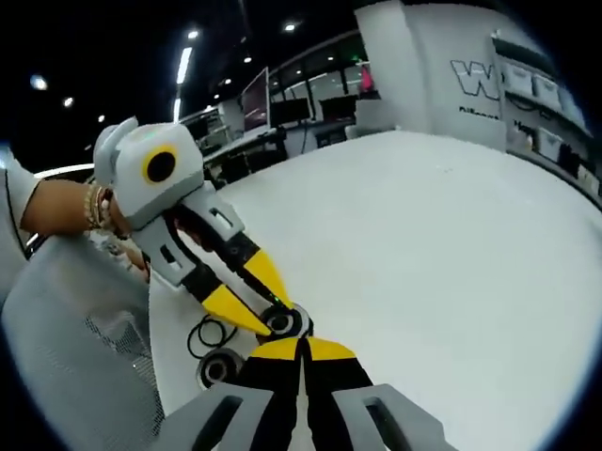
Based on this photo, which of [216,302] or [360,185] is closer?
[216,302]

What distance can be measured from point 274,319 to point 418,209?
21.9cm

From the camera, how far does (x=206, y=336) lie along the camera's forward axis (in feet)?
0.501

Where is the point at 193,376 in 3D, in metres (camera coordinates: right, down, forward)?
(-0.095, 0.120, 0.119)

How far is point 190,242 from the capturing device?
0.316 m

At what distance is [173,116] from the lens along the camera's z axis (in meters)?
3.118

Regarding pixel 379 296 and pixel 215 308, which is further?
pixel 379 296

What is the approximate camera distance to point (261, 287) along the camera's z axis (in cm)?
13.5

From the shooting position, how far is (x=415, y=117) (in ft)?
4.224

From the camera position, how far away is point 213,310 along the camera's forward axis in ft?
0.366

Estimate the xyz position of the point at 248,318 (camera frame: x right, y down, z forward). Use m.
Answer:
(-0.036, 0.053, 0.117)

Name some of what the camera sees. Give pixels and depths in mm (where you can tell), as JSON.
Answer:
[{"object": "table", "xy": [451, 264], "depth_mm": 148}, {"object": "wheel", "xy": [280, 322], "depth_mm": 130}, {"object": "rings", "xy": [212, 331]}]

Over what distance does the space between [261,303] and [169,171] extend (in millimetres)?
136

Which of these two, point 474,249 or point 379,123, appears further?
point 379,123

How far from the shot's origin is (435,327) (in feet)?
0.362

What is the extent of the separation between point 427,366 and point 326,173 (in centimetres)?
39.3

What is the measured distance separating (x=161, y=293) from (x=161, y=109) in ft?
15.317

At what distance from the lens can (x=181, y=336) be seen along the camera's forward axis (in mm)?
156
